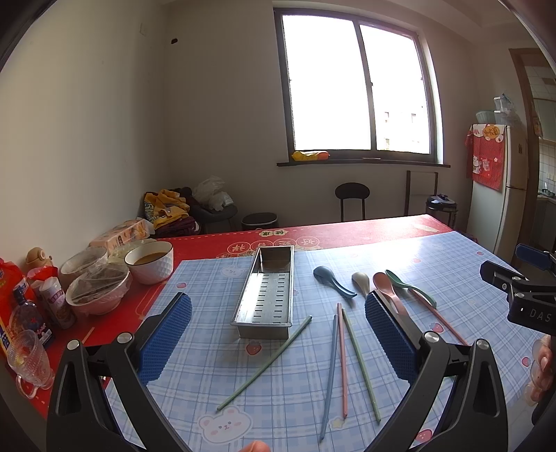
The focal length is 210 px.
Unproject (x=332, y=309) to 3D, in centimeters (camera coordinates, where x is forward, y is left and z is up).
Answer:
(37.4, -10.6, -14.7)

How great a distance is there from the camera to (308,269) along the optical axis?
514mm

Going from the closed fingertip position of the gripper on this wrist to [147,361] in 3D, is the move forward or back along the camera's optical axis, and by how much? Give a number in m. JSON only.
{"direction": "back", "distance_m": 0.070}

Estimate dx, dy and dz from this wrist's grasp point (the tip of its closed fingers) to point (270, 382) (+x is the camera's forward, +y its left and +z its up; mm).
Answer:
(112, 7, -173)

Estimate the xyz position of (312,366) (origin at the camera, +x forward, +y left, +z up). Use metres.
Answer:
(0.262, -0.052, -0.195)

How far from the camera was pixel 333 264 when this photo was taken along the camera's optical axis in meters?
0.527

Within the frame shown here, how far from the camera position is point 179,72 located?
111.9 cm

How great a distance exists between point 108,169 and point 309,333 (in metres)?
1.002

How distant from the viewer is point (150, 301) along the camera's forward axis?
42.1 cm

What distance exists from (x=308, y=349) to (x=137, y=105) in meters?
1.370

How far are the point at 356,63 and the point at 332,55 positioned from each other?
0.207 metres

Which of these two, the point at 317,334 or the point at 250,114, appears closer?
the point at 317,334

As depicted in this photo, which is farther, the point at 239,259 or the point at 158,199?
the point at 158,199

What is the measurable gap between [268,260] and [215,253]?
18.2 cm

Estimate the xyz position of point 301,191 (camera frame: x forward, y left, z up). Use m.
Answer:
(1.472, -0.178, 0.278)

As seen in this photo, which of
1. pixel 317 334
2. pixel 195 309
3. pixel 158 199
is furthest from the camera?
pixel 158 199

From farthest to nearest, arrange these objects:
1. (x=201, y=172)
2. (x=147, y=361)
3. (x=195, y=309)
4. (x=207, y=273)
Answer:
(x=201, y=172)
(x=207, y=273)
(x=195, y=309)
(x=147, y=361)

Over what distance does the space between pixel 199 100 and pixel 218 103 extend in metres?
0.139

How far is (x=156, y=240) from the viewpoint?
31.42 inches

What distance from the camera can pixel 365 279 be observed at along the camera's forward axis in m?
0.425

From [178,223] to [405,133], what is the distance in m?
1.864

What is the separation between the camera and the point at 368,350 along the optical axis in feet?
0.887

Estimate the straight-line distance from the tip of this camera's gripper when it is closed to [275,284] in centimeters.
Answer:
34.9

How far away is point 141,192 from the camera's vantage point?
100.5 cm

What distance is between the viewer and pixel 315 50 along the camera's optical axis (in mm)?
1216

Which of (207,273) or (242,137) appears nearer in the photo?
(207,273)

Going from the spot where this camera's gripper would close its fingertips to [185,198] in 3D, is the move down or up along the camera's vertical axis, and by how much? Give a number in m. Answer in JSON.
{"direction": "up", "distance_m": 0.224}
